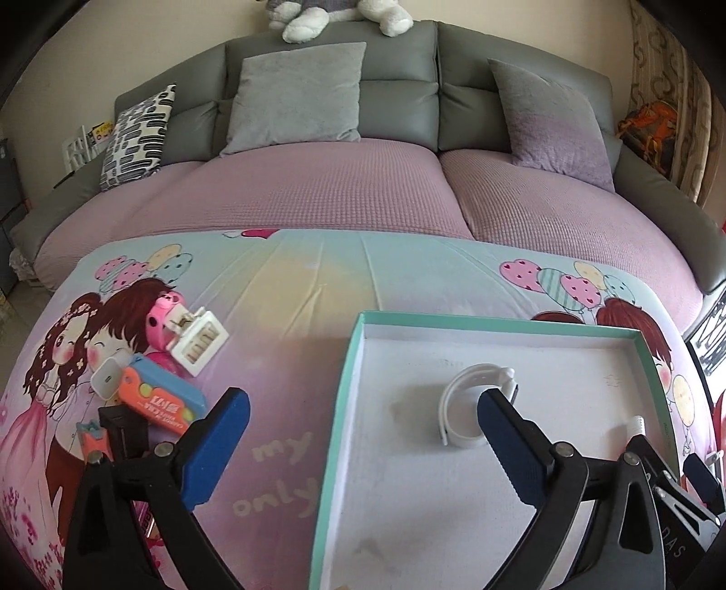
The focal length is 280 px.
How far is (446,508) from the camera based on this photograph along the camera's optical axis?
136 millimetres

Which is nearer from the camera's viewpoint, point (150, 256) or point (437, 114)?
point (150, 256)

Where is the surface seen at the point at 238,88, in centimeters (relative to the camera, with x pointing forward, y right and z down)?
(59.9, -38.7, -70.5)

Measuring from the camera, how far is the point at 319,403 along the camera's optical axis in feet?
0.63

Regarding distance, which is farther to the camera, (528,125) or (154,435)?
(528,125)

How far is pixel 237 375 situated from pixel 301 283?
4.28 inches

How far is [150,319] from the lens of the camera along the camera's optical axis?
174mm

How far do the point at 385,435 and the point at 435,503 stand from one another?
58 mm

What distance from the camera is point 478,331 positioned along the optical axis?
0.669 ft

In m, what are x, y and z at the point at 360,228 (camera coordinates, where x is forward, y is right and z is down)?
(0.372, -0.001, -0.115)

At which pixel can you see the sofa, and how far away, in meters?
[318, 191], 0.432 meters

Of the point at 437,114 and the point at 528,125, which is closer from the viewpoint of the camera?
the point at 528,125

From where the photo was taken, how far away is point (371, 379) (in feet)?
0.65

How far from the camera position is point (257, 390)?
19.7cm

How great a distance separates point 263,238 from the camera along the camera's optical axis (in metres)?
0.33

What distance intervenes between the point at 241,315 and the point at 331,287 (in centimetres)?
9.1

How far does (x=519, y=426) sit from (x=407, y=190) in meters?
0.44

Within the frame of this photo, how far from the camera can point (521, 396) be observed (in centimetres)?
18.1
